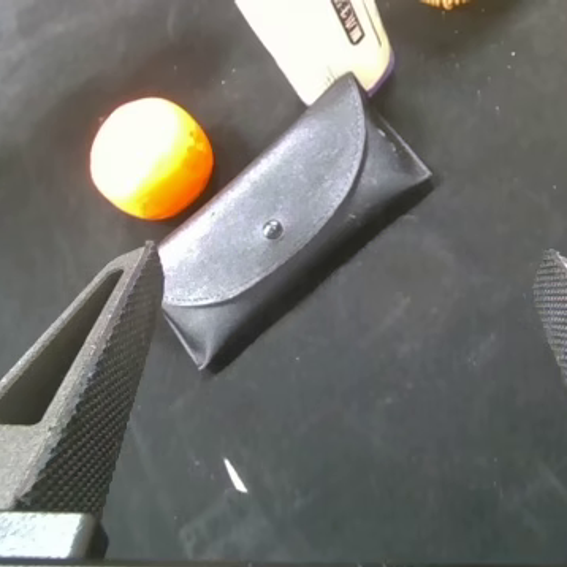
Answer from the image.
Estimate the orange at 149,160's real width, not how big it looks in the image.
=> Probably around 7.3 centimetres.
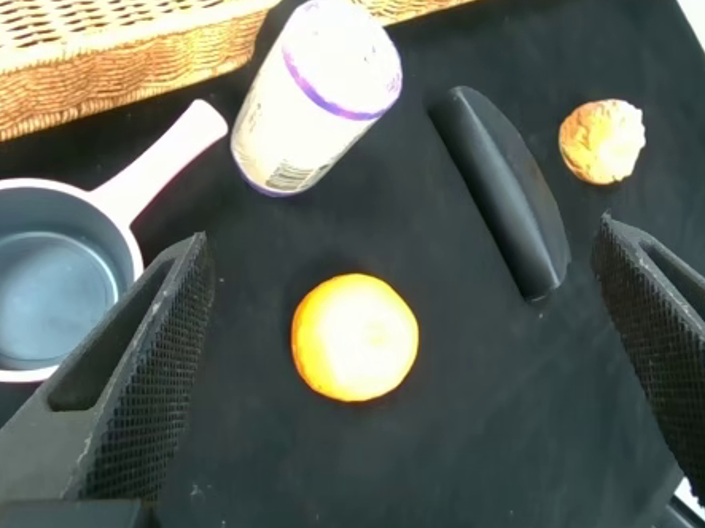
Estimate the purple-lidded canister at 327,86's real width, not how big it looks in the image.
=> Probably around 6.0 centimetres.
